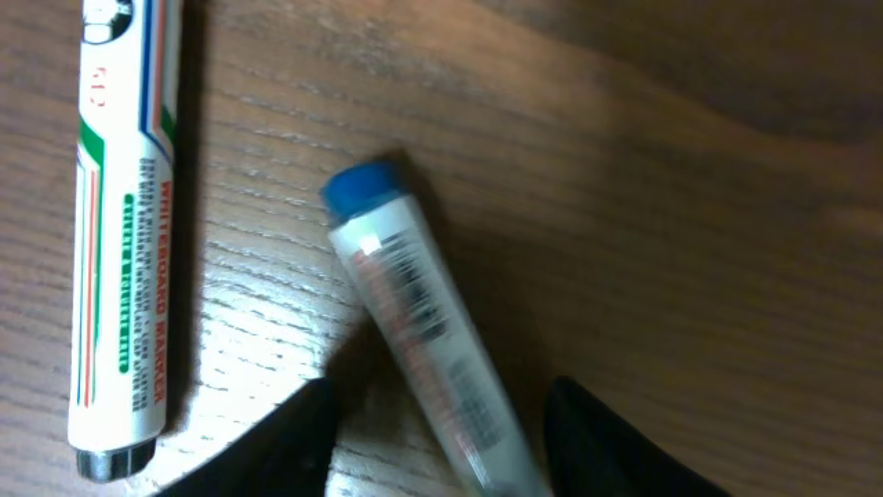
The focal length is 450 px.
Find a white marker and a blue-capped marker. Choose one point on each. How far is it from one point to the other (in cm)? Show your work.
White marker: at (130, 43), depth: about 7.8 cm
Blue-capped marker: at (381, 239), depth: about 7.9 cm
Gap across the image: about 5.6 cm
Depth gap = 7.9 - 7.8 = 0.1 cm
Total distance = sqrt(gap across the image^2 + depth gap^2) = sqrt(5.6^2 + 0.1^2) = 5.6 cm
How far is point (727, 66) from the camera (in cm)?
9.5
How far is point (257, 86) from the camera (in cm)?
9.3
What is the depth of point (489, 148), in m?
0.095
